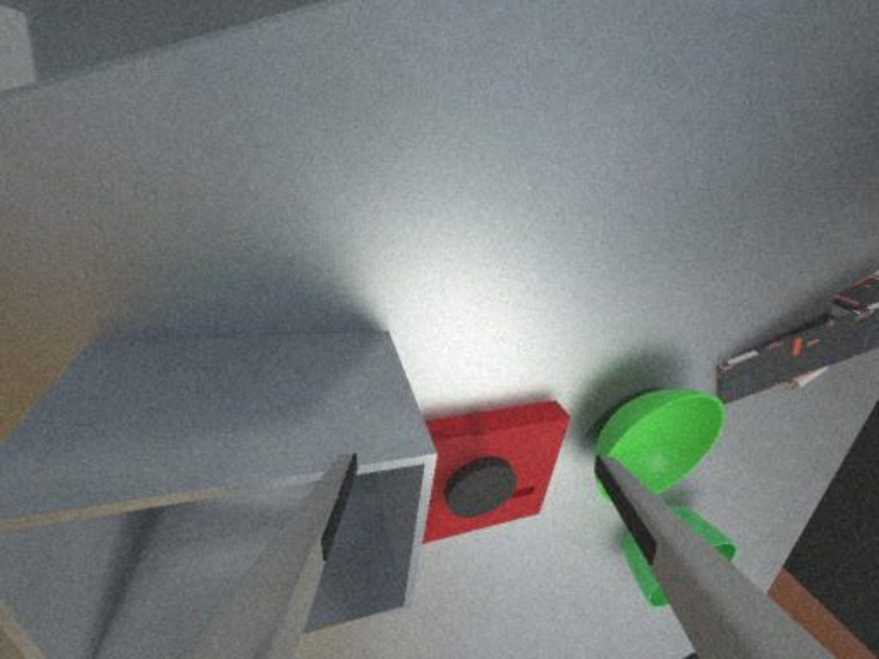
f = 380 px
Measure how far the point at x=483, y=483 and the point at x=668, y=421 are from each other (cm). 18.4
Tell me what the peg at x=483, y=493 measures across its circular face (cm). 5.1
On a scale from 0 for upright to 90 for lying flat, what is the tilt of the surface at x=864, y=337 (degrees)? 79
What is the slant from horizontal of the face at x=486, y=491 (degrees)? 0
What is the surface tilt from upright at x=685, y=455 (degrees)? 27
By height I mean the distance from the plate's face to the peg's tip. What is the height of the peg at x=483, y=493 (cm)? 0.9
